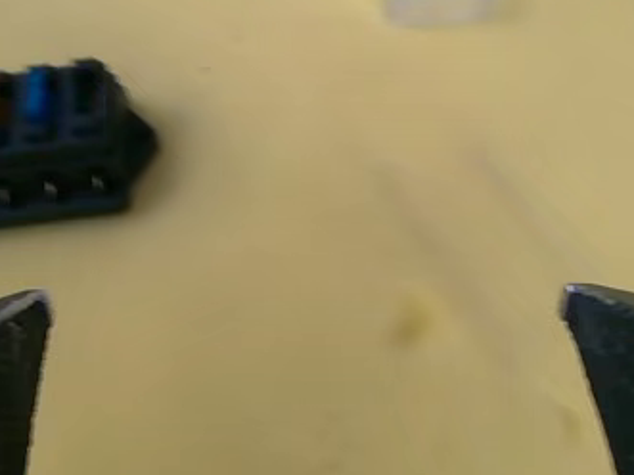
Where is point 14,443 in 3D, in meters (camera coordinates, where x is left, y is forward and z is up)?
(0.036, 0.085, -0.024)

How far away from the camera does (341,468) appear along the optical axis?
0.591 feet

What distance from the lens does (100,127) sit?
221mm

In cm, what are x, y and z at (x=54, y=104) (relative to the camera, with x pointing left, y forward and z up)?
(8.2, 22.7, 4.2)

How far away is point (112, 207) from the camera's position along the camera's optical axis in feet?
0.766

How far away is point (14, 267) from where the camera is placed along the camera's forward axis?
0.233 metres

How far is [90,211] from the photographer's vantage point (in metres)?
0.235

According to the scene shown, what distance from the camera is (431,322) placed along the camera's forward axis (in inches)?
8.40

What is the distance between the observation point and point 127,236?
236 millimetres

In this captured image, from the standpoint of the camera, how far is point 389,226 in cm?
23.2

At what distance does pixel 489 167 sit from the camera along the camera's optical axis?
24.2 cm

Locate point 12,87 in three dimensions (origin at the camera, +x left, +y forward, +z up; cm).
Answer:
(9.7, 23.1, 4.8)
